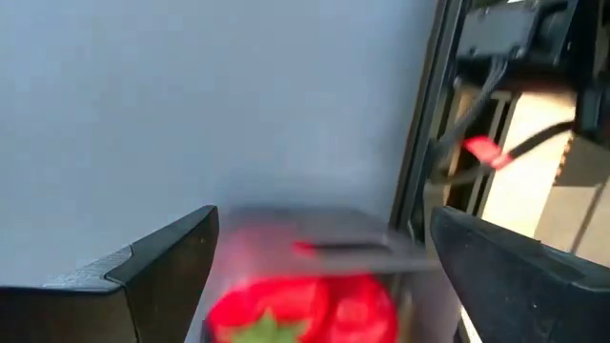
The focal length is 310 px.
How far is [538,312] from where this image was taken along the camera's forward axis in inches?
2.59

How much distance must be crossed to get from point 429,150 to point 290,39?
124 millimetres

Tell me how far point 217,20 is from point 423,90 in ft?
0.472

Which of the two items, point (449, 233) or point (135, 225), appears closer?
point (449, 233)

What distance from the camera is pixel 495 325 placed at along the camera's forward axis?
78 millimetres

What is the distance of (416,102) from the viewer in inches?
8.82

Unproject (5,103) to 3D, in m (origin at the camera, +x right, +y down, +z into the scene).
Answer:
(-0.144, -0.033, 0.146)

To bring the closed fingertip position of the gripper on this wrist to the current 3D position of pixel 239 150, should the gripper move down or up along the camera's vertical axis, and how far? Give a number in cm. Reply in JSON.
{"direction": "up", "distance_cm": 3.2}

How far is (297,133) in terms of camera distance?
202mm

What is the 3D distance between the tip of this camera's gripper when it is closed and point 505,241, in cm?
5.1

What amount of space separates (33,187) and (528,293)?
0.215 metres

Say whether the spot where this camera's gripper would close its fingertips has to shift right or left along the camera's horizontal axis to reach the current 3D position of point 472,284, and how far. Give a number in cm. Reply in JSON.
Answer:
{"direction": "right", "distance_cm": 3.6}

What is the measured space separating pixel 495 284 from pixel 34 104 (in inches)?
8.08

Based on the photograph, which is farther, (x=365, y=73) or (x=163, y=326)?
(x=365, y=73)

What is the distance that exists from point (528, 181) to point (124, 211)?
328 millimetres

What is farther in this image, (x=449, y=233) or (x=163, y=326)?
(x=449, y=233)

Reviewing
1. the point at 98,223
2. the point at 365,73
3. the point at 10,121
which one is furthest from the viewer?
the point at 365,73

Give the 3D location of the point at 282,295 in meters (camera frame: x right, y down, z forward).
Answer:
(-0.012, 0.063, 0.157)

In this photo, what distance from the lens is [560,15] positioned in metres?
0.145

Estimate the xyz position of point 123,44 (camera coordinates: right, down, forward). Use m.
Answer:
(-0.093, -0.065, 0.154)

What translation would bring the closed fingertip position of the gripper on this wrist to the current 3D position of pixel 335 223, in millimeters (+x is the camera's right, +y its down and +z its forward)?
(10, 20, 121)

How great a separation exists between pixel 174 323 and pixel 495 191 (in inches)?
10.89

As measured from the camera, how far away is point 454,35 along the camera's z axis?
0.194 metres

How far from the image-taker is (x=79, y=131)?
160mm

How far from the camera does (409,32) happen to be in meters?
0.206

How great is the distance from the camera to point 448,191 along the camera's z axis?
0.237 meters

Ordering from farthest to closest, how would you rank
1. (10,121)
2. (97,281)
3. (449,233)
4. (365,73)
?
(365,73), (10,121), (449,233), (97,281)
